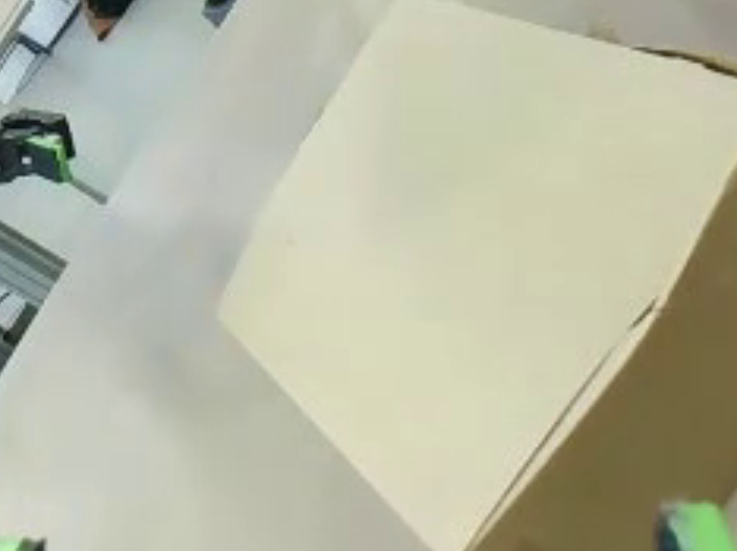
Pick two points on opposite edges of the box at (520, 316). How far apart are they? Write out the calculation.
True size ≈ 18.1 cm
Edges: (397, 511), (684, 59)
Size in the image = √((684 - 397)² + (511 - 59)²) = 535 px
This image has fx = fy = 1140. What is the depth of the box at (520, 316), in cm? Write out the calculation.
Distance from the camera = focal length × true size / size in the image = 1140 × 18.1 / 535 = 38.6 cm
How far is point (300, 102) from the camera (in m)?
0.826
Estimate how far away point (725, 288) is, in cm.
33.6
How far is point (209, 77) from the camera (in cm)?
101.0
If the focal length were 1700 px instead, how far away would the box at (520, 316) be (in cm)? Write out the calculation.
Distance from the camera = focal length × true size / size in the image = 1700 × 18.1 / 535 = 57.5 cm
